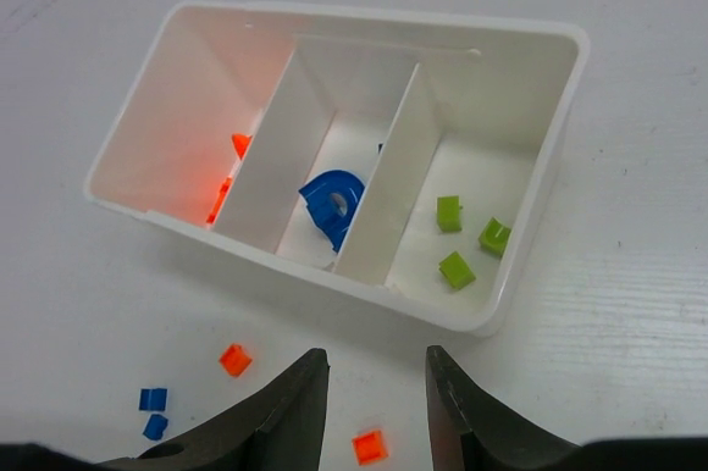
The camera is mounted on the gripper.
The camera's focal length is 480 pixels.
Lateral offset, tool tip to the white rectangular plastic tray seen at (x=465, y=97)? In inches, please. Tell me briefly. Something like 1.8 inches to the right.
What is the current distance between the fingertips and the blue lego seen at (x=332, y=194)? In inches, please. Tell me briefly. Looks like 7.5 inches.
What is the distance that the fingertips are from the small blue plastic brick seen at (x=159, y=422)? In inches, please. Tell me briefly. About 9.9 inches from the small blue plastic brick seen at (x=159, y=422).
Align with the small yellow-green plastic cube seen at (x=454, y=267): left or right? Tell me briefly. Pretty sure it's right.
Is the white rectangular plastic tray seen at (x=465, y=97) beyond where the jaws end up after a 17 inches advance along their pointing direction? No
how far till the fingertips are even with the small yellow-green plastic cube seen at (x=454, y=267)
In inches, please. Tell me briefly. Looks like 4.2 inches.
